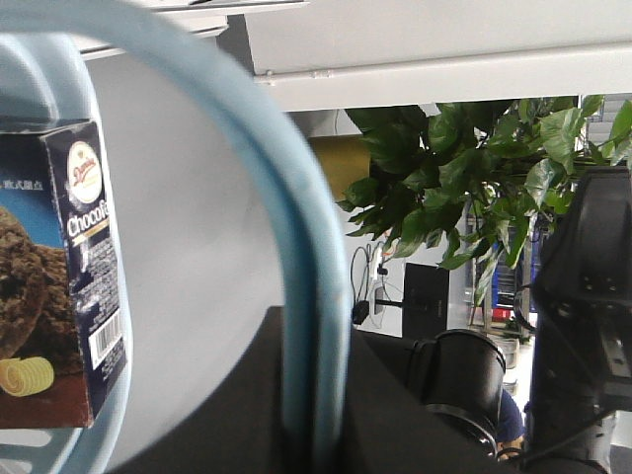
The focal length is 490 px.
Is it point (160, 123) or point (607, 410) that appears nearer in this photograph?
point (607, 410)

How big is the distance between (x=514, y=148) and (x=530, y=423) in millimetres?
1392

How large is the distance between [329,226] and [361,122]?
1.679m

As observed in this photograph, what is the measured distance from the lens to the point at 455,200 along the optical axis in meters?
1.811

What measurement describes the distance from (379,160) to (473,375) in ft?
4.616

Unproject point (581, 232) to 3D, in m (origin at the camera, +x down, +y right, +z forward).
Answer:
(0.008, 0.163, 0.287)

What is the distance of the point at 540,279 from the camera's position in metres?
0.300

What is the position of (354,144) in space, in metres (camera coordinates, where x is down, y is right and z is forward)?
(-0.290, 0.200, 1.896)

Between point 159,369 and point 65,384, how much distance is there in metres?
1.265

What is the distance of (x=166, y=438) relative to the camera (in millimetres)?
65

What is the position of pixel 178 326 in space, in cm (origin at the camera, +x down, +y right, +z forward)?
(31.8, -36.7, 144.3)

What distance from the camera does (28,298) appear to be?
0.650 ft

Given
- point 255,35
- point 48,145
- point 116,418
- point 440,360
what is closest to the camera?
point 48,145

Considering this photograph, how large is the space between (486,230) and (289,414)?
1.819 m

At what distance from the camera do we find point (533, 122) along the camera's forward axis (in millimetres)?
1559

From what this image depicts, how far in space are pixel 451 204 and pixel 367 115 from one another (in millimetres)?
454

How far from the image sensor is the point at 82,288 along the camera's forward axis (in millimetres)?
207

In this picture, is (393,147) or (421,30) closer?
(421,30)

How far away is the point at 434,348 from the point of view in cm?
38.8

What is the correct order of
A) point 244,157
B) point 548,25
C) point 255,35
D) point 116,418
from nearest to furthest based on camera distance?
point 244,157 < point 116,418 < point 548,25 < point 255,35

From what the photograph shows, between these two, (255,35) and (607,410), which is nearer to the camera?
(607,410)

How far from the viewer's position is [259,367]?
87 mm

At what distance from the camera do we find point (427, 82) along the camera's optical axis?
1305mm
